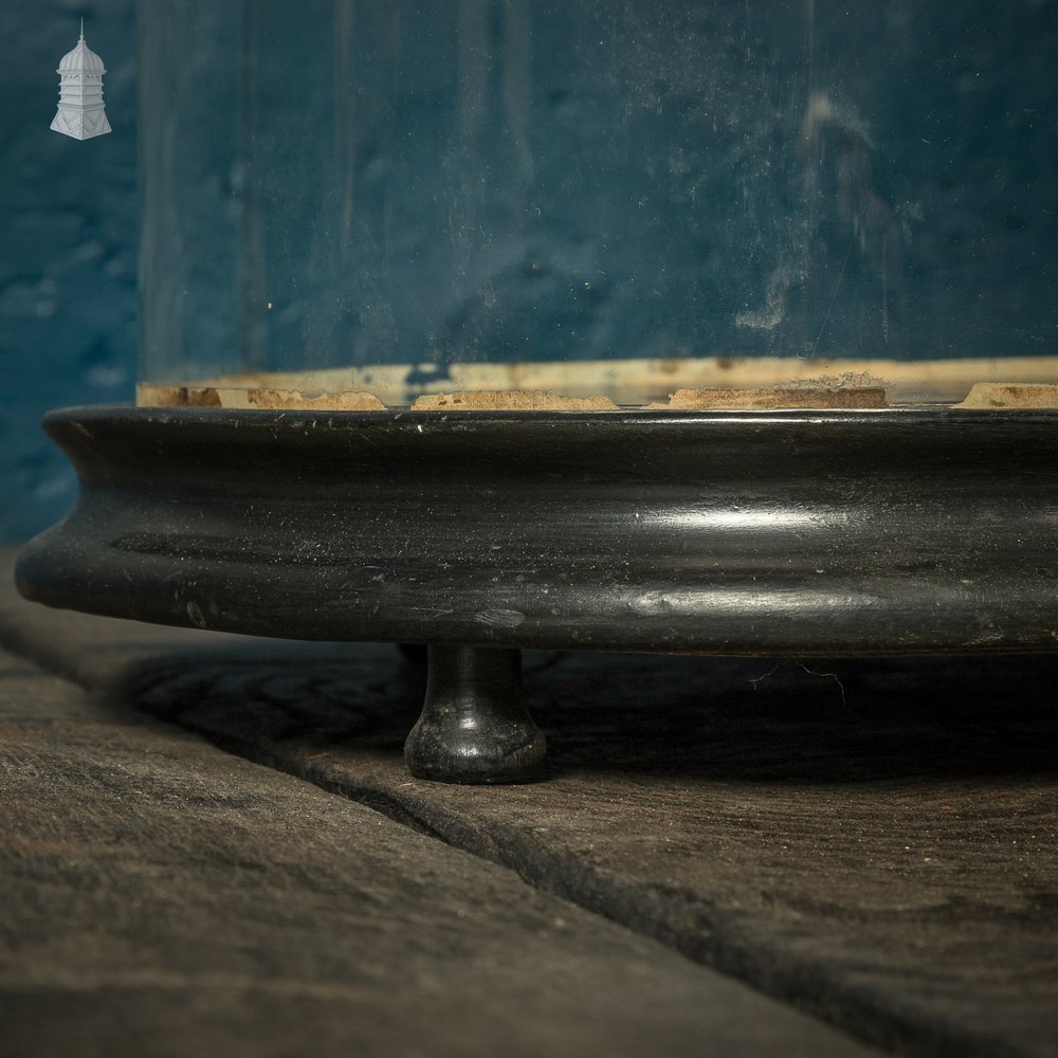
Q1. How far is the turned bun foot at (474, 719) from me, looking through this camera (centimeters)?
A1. 39.9

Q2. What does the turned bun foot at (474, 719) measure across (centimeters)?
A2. 2.3

